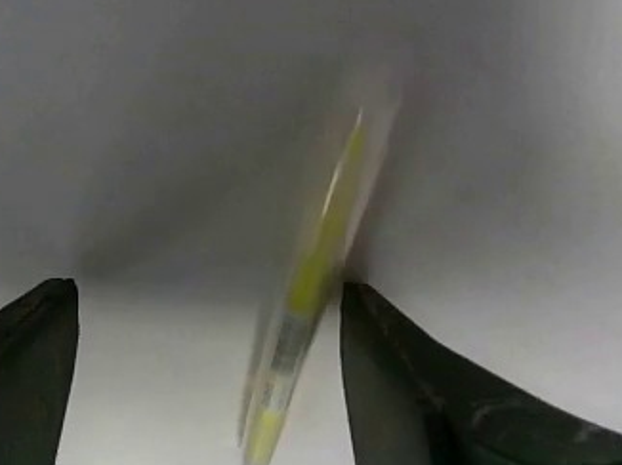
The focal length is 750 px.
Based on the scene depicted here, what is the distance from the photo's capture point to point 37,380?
11.7cm

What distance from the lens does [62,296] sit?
132 millimetres

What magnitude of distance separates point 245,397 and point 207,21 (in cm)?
12.2

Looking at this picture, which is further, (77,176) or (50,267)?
(50,267)

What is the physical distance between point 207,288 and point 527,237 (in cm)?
6.2

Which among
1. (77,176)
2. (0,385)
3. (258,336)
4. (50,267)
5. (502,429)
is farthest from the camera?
(258,336)

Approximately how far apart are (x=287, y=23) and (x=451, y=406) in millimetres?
52

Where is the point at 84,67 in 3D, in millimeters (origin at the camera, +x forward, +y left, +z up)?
(104, 32, 24)

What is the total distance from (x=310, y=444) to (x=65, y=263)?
0.109m

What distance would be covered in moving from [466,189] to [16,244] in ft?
0.276

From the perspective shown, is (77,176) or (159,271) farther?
(159,271)

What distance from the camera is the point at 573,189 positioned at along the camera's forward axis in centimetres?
12.7

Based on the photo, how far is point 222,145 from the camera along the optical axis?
0.387 ft

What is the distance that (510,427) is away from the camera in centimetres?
7.9

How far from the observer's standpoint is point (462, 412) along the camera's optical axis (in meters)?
0.084

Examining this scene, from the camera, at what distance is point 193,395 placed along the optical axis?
19.6 cm

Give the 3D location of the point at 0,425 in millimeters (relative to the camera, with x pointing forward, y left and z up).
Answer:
(99, 42, -27)

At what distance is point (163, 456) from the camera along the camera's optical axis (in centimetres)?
23.7

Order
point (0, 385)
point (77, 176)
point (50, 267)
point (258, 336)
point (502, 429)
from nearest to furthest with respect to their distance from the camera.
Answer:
point (502, 429) → point (0, 385) → point (77, 176) → point (50, 267) → point (258, 336)

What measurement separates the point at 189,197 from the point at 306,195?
0.79 inches

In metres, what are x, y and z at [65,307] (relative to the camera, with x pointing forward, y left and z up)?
(0.135, 0.045, -0.014)

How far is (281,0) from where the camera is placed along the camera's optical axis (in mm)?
95
